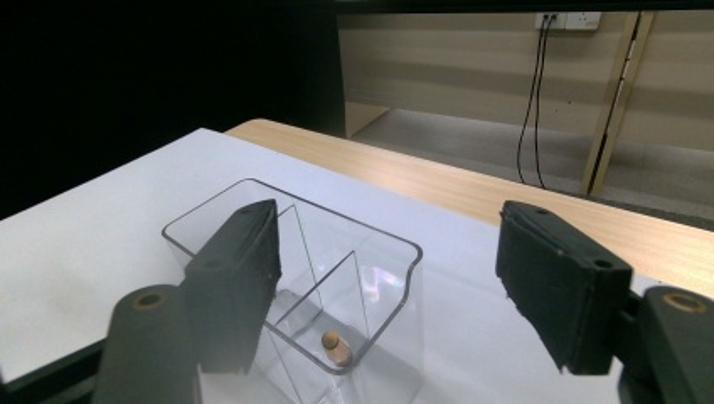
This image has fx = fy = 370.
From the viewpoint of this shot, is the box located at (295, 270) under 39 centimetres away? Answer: Yep.
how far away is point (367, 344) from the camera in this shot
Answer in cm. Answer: 14.0
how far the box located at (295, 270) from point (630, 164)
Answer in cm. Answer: 165.7
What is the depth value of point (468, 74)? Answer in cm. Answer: 136.3
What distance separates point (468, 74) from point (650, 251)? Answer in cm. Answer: 120.5
